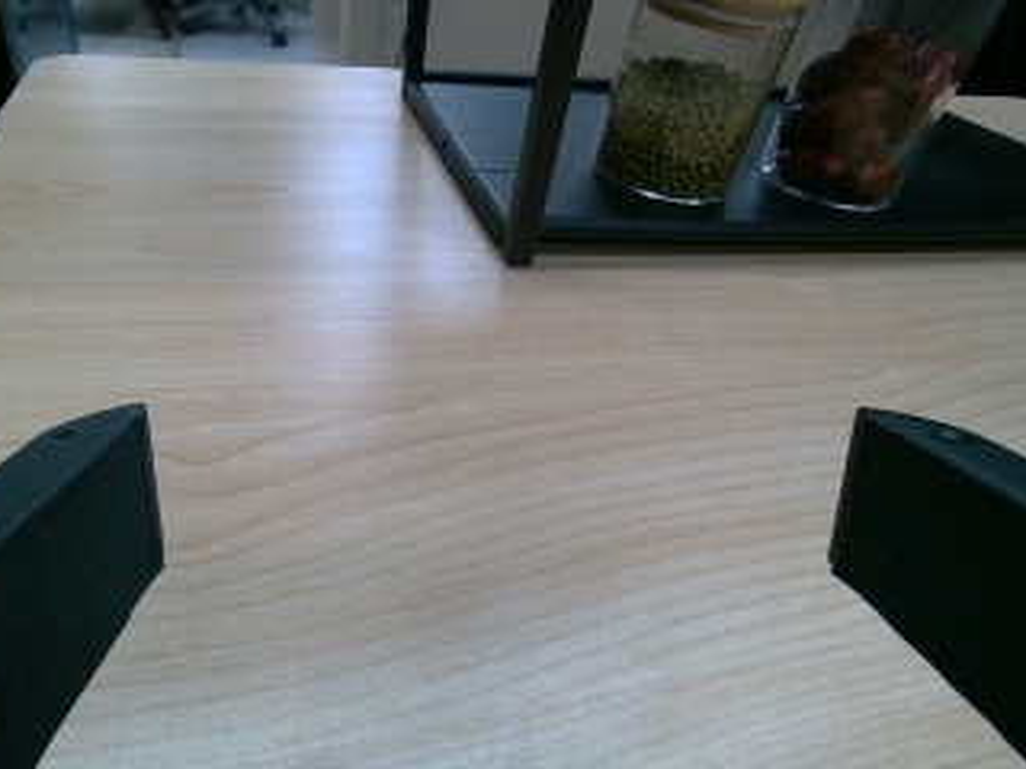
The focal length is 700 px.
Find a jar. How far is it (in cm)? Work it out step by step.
Position in the image: (706, 46)
Edge pixels: (621, 64), (757, 109)
Size in pixels = √((757 - 621)² + (109 - 64)²) = 143 px
Physical size ≈ 6.0 cm
Distance = focal length · physical size / size in pixels = 700 · 6.0 / 143 = 29.4 cm
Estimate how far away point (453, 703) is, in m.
0.129
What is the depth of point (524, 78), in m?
0.418
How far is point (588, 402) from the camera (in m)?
0.204
